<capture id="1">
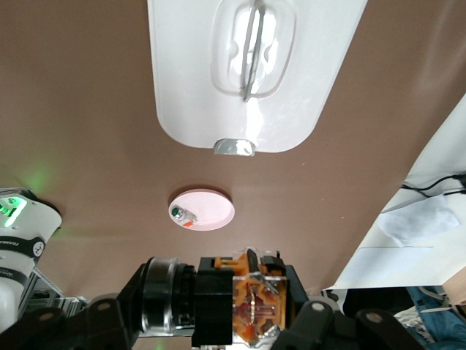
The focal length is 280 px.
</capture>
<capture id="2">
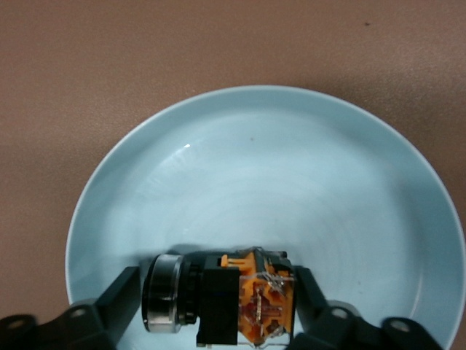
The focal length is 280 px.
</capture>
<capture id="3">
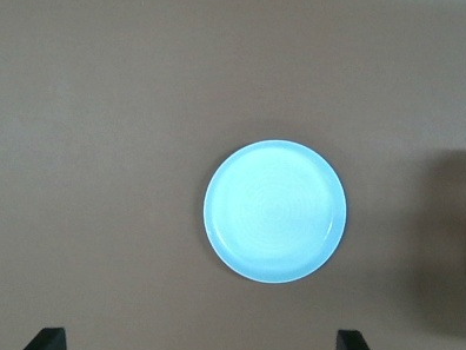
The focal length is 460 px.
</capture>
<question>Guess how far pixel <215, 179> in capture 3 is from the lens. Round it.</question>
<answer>around 0.59 m</answer>
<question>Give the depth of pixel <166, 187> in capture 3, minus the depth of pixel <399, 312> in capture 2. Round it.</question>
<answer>0.46 m</answer>
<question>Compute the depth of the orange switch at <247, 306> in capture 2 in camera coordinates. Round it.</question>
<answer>around 0.12 m</answer>
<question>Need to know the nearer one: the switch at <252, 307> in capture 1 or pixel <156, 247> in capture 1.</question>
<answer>the switch at <252, 307> in capture 1</answer>
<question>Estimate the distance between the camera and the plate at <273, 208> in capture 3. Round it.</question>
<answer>around 0.61 m</answer>
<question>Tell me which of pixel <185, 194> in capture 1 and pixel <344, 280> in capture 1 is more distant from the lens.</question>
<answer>pixel <344, 280> in capture 1</answer>
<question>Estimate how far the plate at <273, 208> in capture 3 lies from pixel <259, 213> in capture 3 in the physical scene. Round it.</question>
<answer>around 0.02 m</answer>
